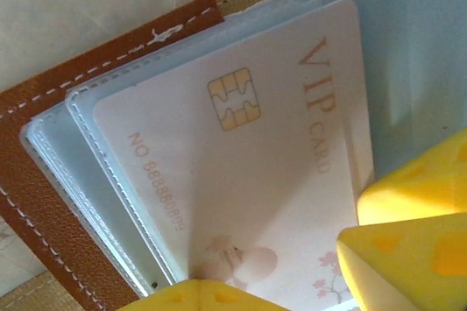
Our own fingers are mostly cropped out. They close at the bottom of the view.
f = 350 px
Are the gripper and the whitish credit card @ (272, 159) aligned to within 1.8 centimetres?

no

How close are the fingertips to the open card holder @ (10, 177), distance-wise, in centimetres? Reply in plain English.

The gap is 5.6 centimetres.

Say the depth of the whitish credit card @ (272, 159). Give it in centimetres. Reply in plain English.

The camera is 7.7 centimetres from the whitish credit card @ (272, 159).

